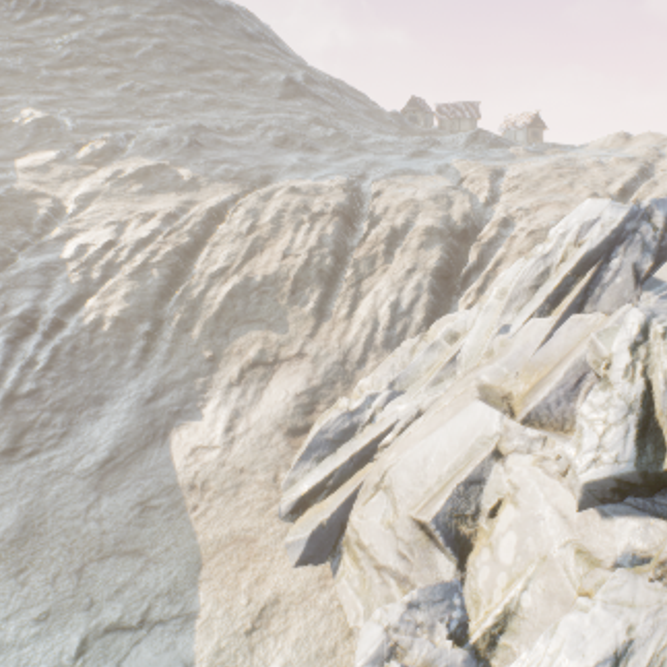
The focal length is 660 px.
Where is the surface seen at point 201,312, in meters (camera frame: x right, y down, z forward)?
(-6.91, -1.31, 35.66)

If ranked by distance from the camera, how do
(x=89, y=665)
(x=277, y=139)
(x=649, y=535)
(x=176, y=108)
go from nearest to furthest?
(x=649, y=535) < (x=89, y=665) < (x=277, y=139) < (x=176, y=108)

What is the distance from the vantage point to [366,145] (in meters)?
69.4

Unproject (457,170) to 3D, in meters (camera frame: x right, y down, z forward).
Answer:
(10.26, -13.59, 52.60)

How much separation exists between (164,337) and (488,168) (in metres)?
29.8

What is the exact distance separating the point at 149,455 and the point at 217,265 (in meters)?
14.2

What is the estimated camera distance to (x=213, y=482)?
26.5 m

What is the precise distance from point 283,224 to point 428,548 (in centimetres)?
2705

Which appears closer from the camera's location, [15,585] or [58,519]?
[15,585]

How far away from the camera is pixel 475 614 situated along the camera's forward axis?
16786mm

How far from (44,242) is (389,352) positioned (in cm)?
2366

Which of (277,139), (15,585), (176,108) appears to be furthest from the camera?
(176,108)

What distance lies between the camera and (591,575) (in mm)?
15001

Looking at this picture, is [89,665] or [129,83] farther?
[129,83]

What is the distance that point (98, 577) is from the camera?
910 inches

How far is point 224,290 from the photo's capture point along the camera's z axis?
36747 millimetres

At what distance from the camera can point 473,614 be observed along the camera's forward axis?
16830 mm

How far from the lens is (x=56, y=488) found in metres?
27.0

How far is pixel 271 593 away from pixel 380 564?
3621mm

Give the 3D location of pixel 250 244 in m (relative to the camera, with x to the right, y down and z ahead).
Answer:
(-4.99, -5.65, 40.56)

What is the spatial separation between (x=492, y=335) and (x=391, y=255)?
46.1 feet

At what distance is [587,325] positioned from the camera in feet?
67.9

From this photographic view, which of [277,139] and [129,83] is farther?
[129,83]
